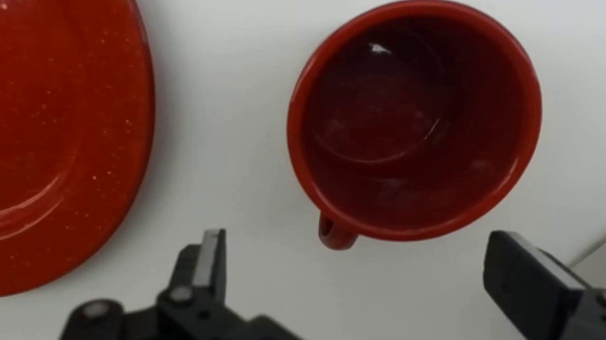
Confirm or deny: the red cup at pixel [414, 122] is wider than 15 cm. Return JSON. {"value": false}
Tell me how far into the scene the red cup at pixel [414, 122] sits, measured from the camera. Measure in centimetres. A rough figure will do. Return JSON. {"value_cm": 25}
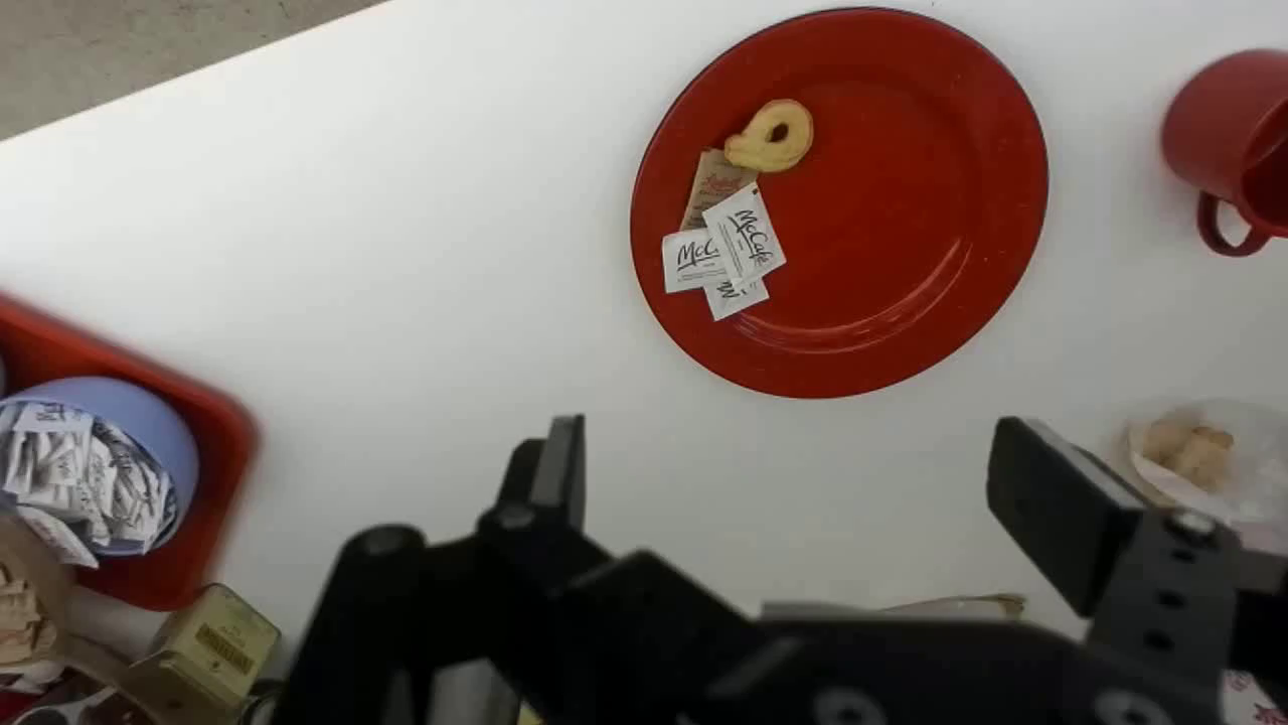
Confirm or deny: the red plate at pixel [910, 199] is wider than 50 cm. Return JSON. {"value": false}
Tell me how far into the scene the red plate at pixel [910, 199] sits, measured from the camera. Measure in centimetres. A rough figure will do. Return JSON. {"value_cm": 48}
